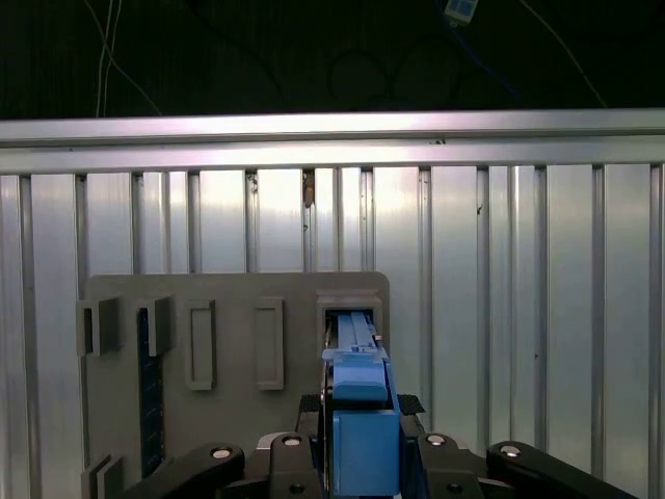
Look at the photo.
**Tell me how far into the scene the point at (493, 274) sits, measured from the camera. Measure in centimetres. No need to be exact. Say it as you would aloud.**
Twenty-nine centimetres.

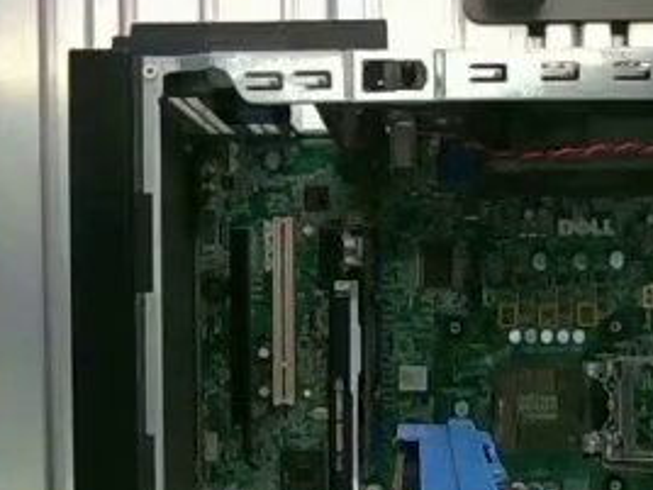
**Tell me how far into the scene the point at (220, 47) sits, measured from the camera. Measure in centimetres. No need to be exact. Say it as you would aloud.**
Thirty-two centimetres.

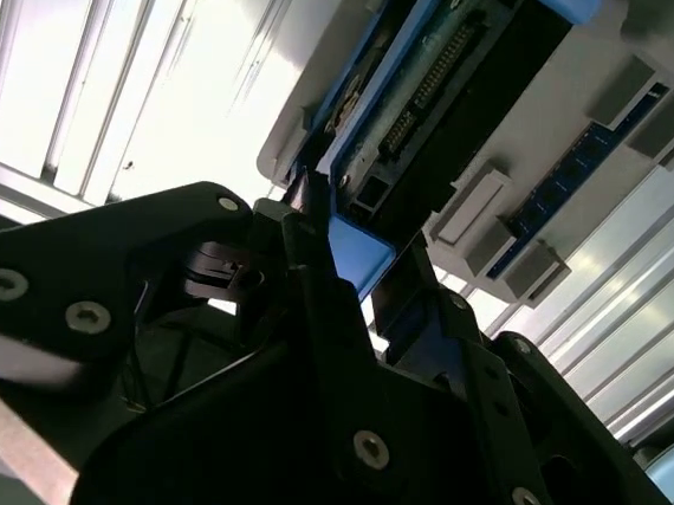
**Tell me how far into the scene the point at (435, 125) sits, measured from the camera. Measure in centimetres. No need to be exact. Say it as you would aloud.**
Twelve centimetres.

